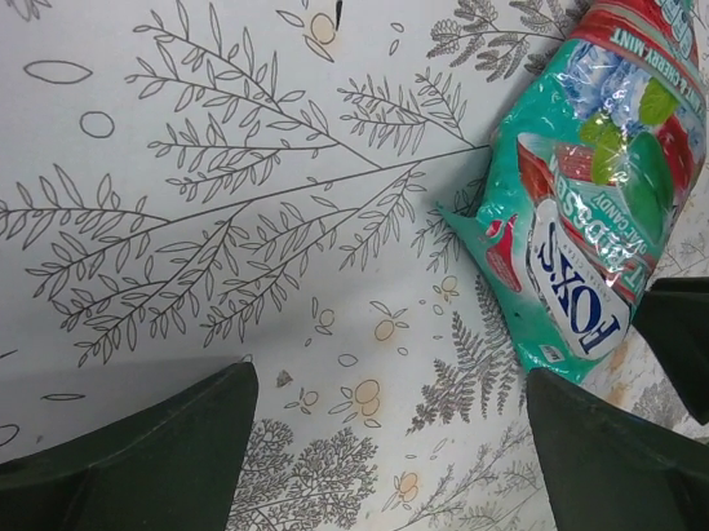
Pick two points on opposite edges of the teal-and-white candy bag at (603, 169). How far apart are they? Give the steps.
Real span ≈ 13.8 cm
Edge pixels: (502, 314), (695, 39)
Span in the image = √((695 - 502)² + (314 - 39)²) = 336 px
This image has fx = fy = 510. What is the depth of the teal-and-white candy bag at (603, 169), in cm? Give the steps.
Distance = focal length · real span / span in the image = 510 · 13.8 / 336 = 20.9 cm
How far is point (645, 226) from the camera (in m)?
0.215
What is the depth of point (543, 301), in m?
0.196
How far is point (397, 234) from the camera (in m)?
0.172
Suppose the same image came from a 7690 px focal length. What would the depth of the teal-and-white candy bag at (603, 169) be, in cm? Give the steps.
Distance = focal length · real span / span in the image = 7690 · 13.8 / 336 = 315.8 cm
